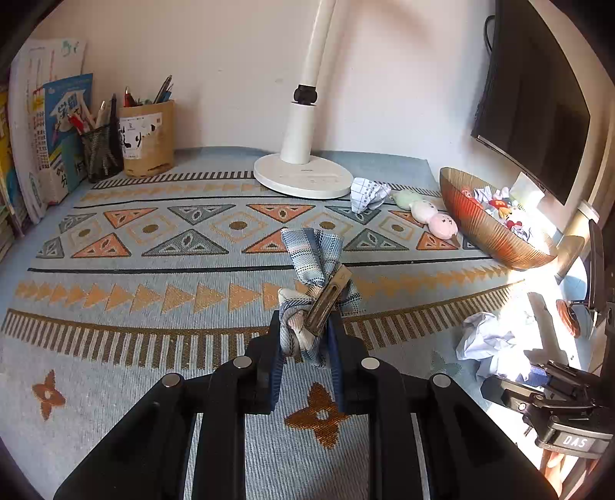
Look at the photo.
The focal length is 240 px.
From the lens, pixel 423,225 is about 12 in away.
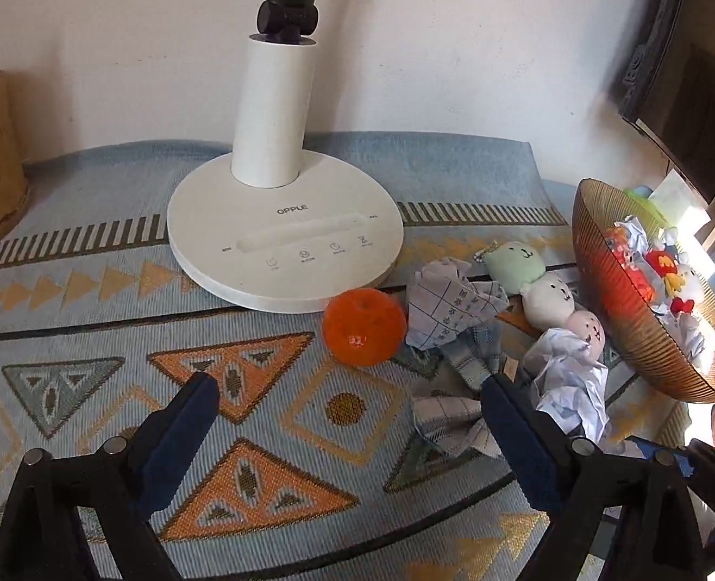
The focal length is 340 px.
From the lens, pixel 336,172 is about 10 in away.
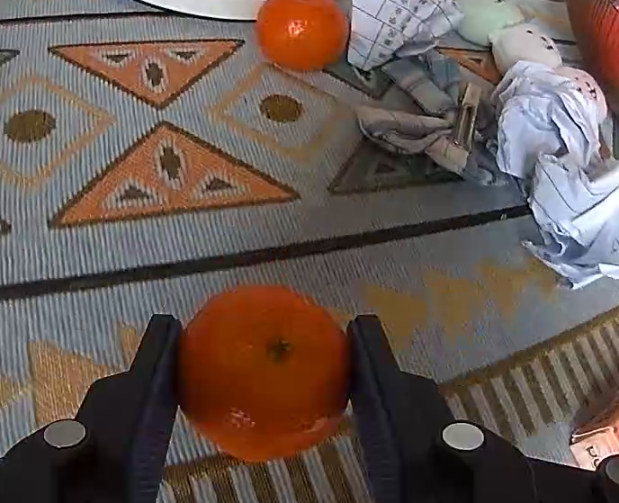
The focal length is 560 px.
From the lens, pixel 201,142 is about 8 in away.
